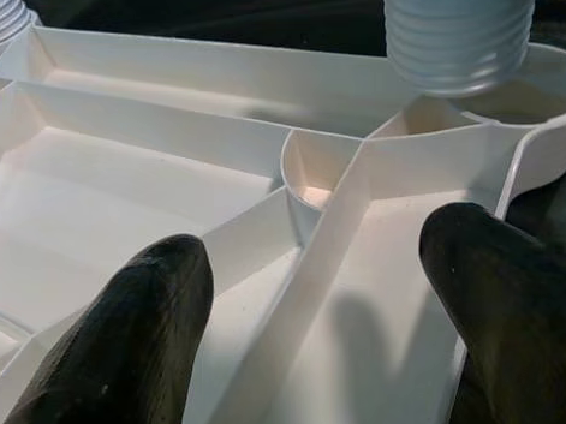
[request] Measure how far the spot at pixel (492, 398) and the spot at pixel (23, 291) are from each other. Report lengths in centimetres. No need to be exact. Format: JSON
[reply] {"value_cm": 19}
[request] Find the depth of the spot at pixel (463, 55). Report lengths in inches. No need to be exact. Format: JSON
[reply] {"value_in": 6}
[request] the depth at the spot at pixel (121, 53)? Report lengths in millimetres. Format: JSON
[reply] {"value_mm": 272}
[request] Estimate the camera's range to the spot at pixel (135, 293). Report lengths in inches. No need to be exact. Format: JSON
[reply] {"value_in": 3}
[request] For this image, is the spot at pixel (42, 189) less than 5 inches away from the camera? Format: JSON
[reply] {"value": false}
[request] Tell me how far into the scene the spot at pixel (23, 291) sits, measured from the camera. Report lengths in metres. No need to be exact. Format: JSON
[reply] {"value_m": 0.21}
